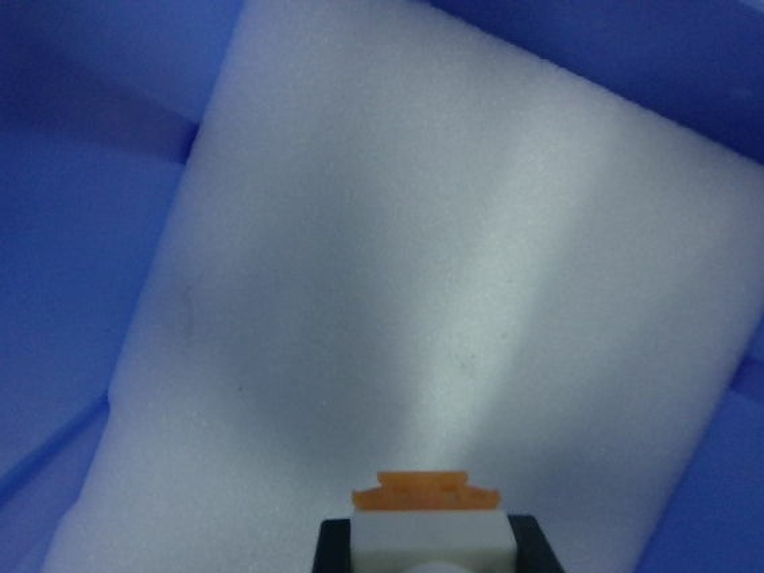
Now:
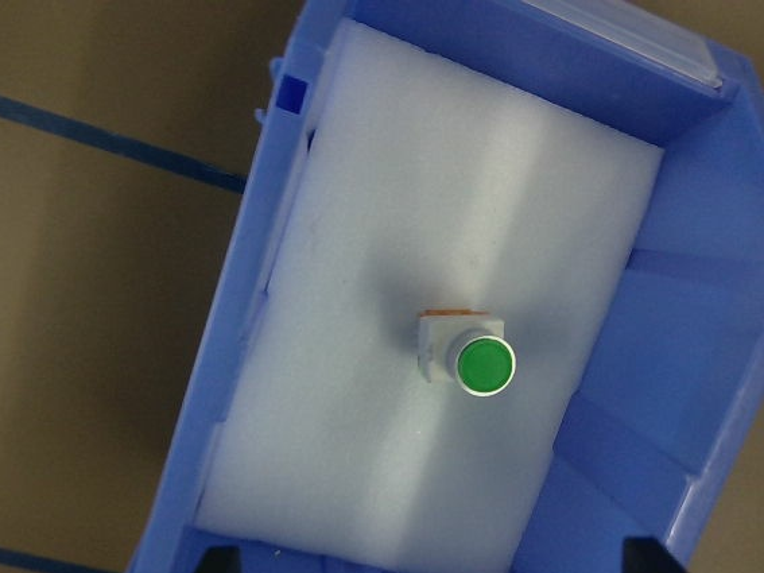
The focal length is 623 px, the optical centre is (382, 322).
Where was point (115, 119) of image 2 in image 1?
out of view
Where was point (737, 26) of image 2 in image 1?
out of view
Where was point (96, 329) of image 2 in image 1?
out of view
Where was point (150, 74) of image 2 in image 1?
out of view
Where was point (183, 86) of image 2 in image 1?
out of view
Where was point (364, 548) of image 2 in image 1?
out of view
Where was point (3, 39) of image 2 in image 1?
out of view
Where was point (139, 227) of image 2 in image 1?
out of view
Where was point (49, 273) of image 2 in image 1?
out of view
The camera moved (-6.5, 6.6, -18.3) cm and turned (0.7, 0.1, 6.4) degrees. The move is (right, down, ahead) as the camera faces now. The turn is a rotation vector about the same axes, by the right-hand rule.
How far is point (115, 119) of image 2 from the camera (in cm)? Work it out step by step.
In image 1: out of view, so can't triangulate
Depth ≈ 35.4 cm
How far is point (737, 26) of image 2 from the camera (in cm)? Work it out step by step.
In image 1: out of view, so can't triangulate
Depth ≈ 37.7 cm
